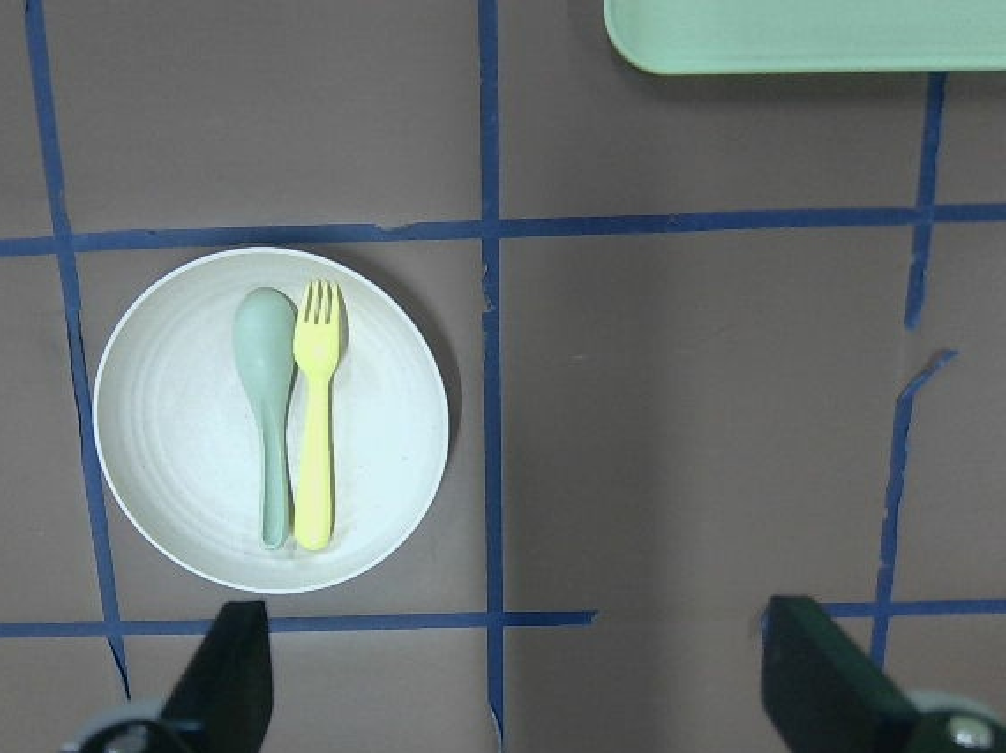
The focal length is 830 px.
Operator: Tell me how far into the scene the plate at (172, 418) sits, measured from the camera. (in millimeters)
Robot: 482 mm.
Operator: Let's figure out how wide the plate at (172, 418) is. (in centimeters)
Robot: About 19.7 cm across.
